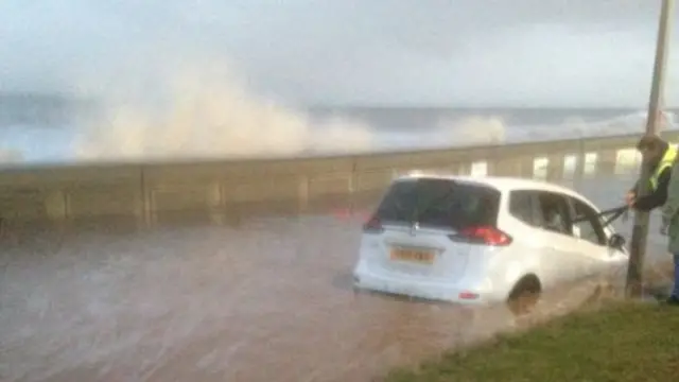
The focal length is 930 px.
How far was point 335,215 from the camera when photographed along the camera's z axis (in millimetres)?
19062

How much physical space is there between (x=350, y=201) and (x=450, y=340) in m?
13.0

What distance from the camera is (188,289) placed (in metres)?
11.2

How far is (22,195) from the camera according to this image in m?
16.3

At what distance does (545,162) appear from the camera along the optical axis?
2911 centimetres

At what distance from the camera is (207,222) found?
17.7m

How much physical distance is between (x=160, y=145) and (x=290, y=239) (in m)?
19.8

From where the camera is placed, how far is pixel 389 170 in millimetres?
23547

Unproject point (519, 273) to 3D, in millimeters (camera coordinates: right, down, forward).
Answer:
(1857, 849, 9555)

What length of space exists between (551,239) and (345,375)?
3497 mm

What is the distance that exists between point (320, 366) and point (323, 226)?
31.1 feet

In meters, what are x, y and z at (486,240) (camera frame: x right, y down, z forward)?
(1.47, 0.49, 9.26)

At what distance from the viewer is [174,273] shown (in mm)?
12312

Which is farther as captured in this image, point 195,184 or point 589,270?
point 195,184

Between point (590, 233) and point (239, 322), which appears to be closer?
point (239, 322)

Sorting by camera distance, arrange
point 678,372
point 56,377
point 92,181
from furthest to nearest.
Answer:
point 92,181 → point 56,377 → point 678,372

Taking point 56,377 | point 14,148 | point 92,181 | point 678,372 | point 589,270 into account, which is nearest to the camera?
point 678,372

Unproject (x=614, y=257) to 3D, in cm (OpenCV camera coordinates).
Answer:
(341, 82, 1145)

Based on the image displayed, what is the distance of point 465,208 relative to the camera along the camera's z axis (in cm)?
945

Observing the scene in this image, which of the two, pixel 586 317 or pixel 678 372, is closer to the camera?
pixel 678 372

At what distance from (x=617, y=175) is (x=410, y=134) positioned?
21128 mm

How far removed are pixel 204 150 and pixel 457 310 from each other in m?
26.3

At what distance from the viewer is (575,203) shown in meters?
11.0
